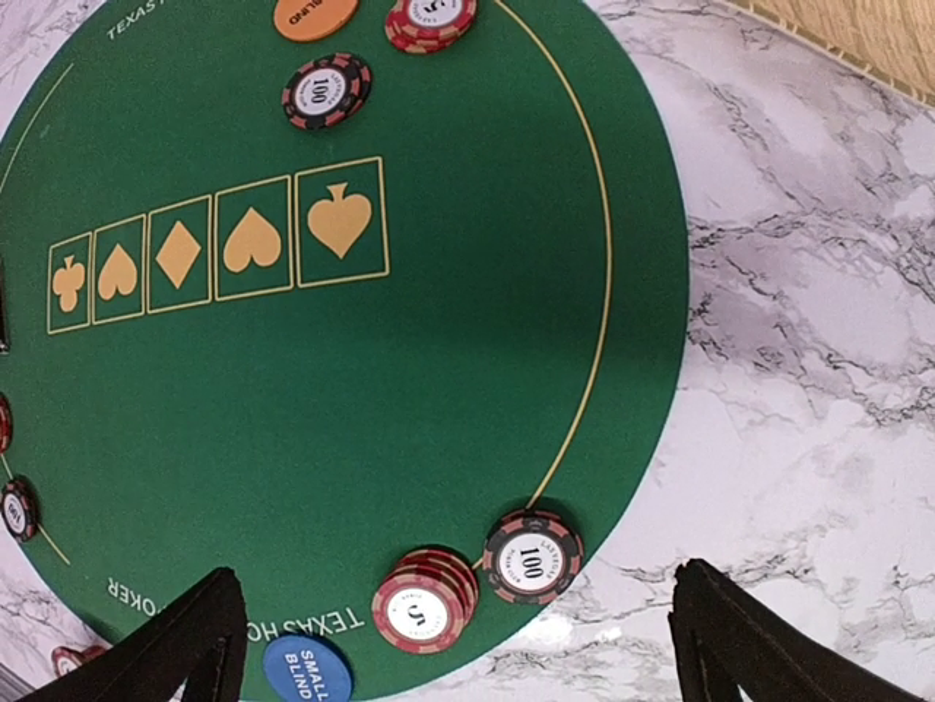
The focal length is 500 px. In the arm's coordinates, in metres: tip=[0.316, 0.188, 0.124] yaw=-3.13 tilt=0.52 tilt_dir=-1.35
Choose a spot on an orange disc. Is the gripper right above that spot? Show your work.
Orange disc: at (303, 21)
Going straight down, the gripper lands at: (490, 487)
Error right in the image ≈ -0.093 m
Error up in the image ≈ 0.233 m
Image right, in the arm's axes = (cos(yaw), sin(yaw)) = (cos(-3.13), sin(-3.13)) = (-1.000, -0.012)
Image up, in the arm's axes = (-sin(yaw), cos(yaw)) = (0.012, -1.000)
Move = error right * image right + error up * image up = -0.093 * (-1.000, -0.012) + 0.233 * (0.012, -1.000) = (0.096, -0.232) m
Goal = tip + move = (0.316, 0.188) + (0.096, -0.232) = (0.412, -0.044) m
Length of the move = sqrt(0.096^2 + (-0.232)^2) = 0.251 m
Lined up (within 0.02 m)? 0.251 >= 0.02, so no
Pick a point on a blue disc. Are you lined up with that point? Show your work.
Blue disc: at (307, 672)
Going straight down, the gripper lands at: (490, 487)
Error right in the image ≈ -0.089 m
Error up in the image ≈ -0.101 m
Image right, in the arm's axes = (cos(yaw), sin(yaw)) = (cos(-3.13), sin(-3.13)) = (-1.000, -0.012)
Image up, in the arm's axes = (-sin(yaw), cos(yaw)) = (0.012, -1.000)
Move = error right * image right + error up * image up = -0.089 * (-1.000, -0.012) + (-0.101) * (0.012, -1.000) = (0.088, 0.102) m
Goal = tip + move = (0.316, 0.188) + (0.088, 0.102) = (0.404, 0.290) m
Length of the move = sqrt(0.088^2 + 0.102^2) = 0.135 m
Lined up (within 0.02 m)? 0.135 >= 0.02, so no
